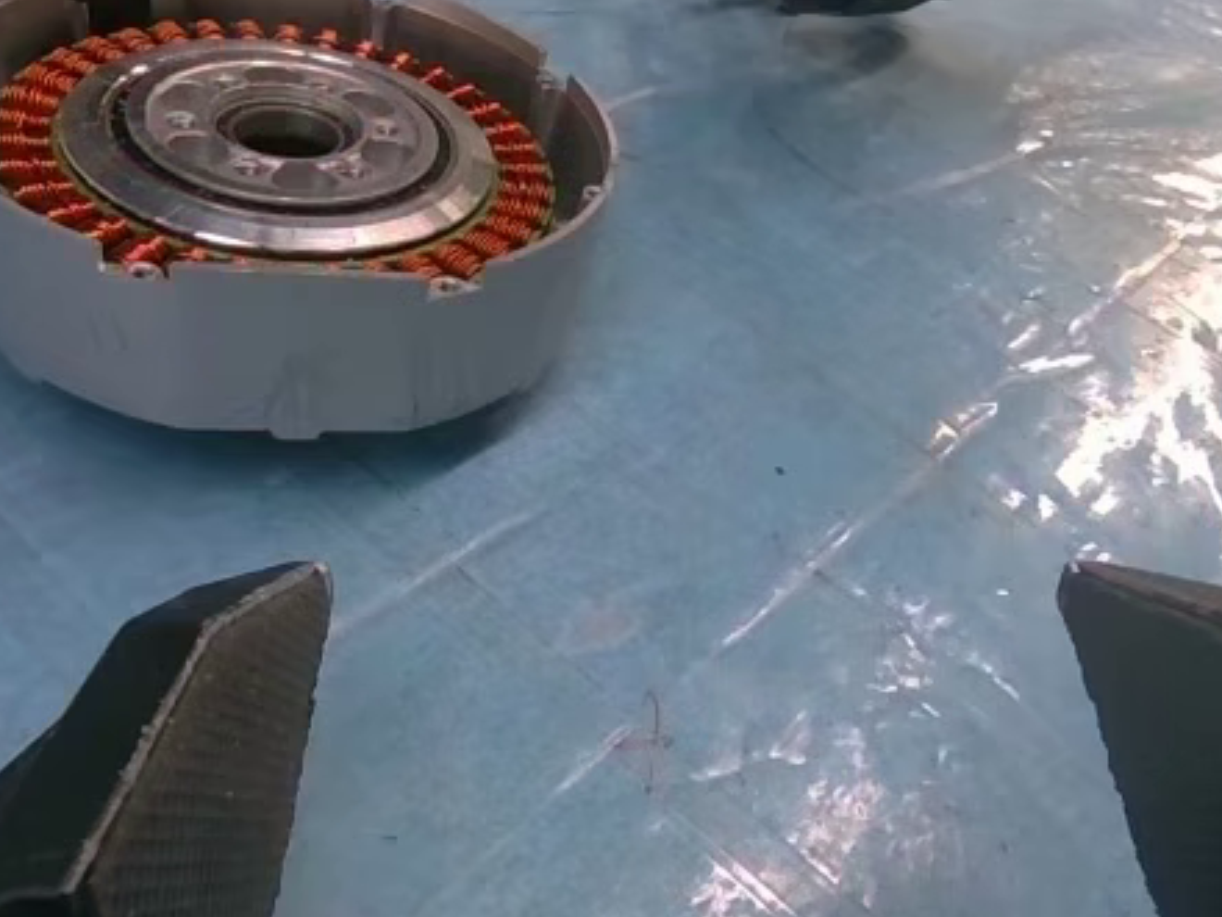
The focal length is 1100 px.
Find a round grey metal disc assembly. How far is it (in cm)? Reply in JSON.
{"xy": [281, 151], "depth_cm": 15.4}
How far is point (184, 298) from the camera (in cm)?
11.7
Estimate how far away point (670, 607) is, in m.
0.137
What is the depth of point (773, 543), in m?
0.149
